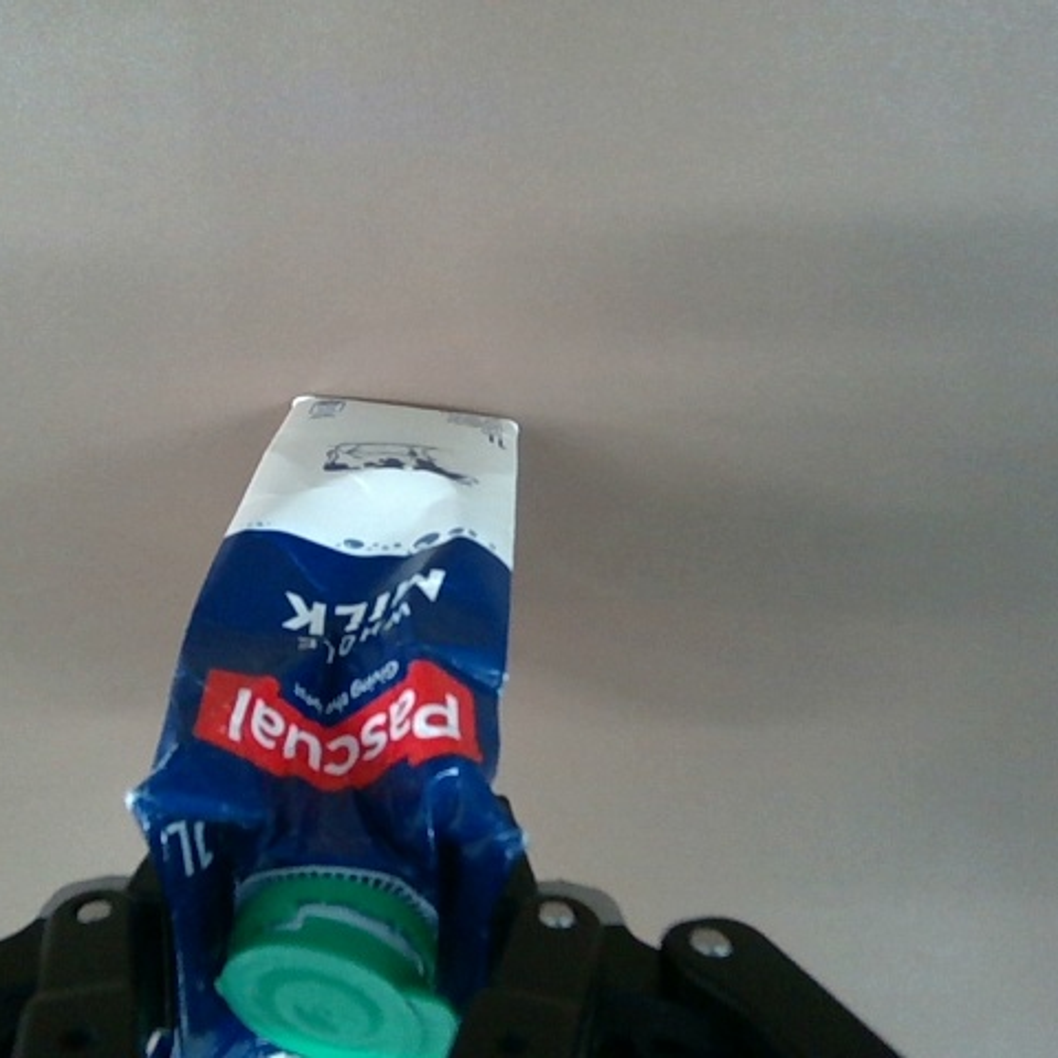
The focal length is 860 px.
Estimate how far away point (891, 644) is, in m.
0.305
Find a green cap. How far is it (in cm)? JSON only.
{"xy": [331, 953], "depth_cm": 11.1}
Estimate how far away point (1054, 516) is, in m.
0.280
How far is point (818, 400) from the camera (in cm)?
27.0
